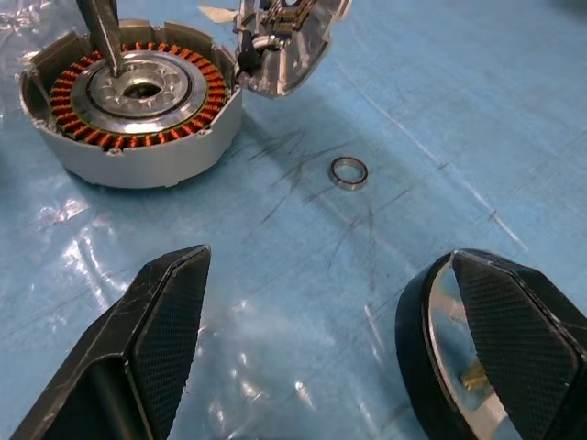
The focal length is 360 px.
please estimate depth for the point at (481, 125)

0.215 meters

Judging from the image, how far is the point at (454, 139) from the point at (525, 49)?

0.148 meters

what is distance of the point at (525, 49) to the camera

0.280 meters

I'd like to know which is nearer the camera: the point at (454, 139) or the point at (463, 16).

the point at (454, 139)

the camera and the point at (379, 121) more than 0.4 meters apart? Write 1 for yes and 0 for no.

0

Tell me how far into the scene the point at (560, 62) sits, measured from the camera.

0.275 meters

